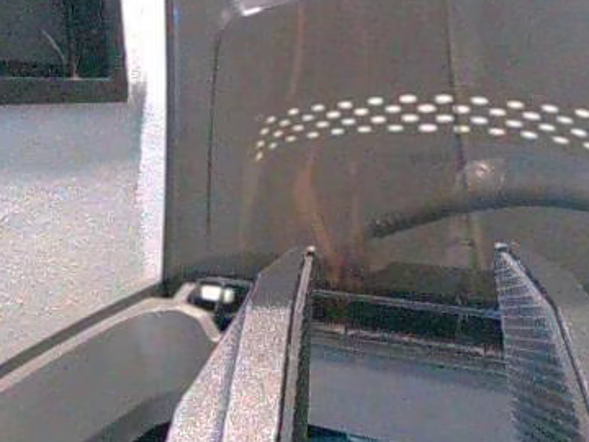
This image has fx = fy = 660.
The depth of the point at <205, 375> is 81mm.
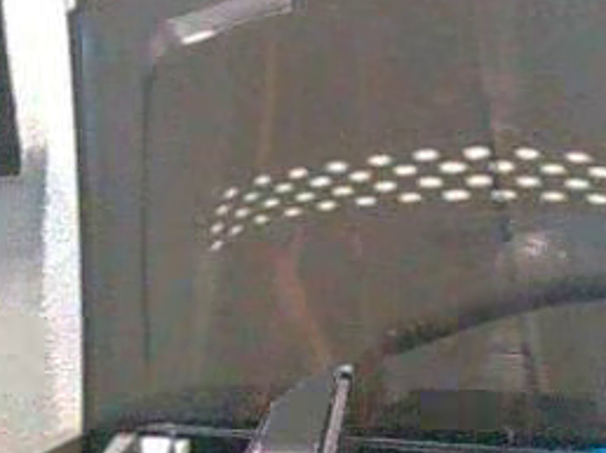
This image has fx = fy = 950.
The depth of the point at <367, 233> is 452mm.
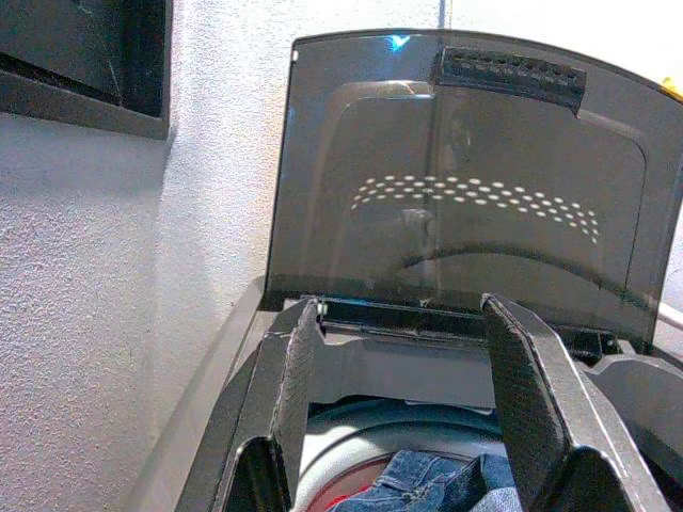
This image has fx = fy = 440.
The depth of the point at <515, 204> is 454mm.
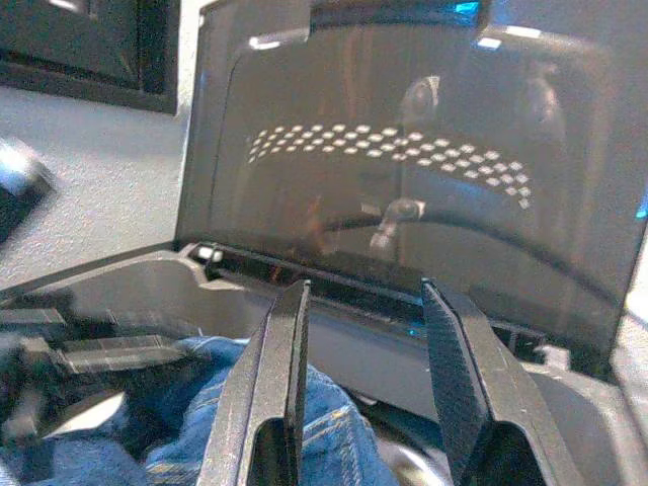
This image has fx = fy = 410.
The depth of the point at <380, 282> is 376mm.
